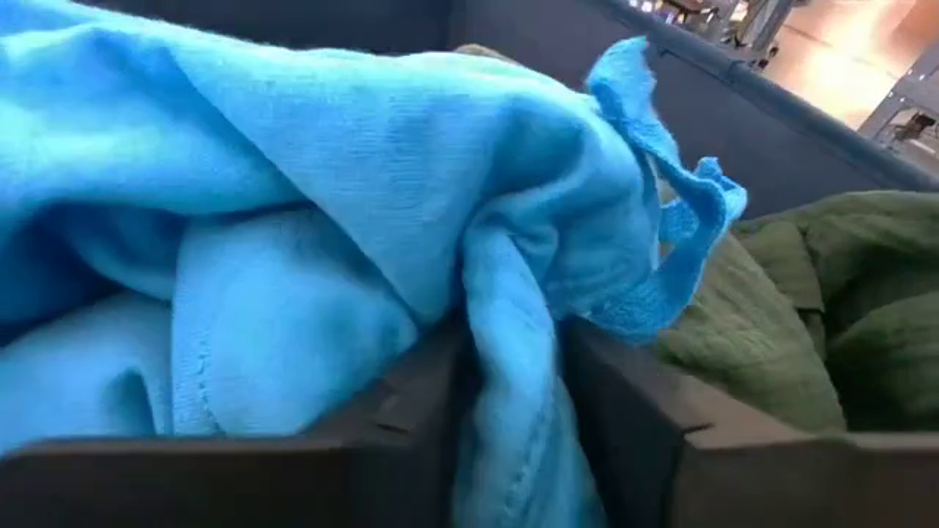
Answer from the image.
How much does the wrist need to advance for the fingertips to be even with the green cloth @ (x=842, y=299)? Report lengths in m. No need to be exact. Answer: Approx. 0.05 meters
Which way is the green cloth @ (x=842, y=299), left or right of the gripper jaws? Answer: Right
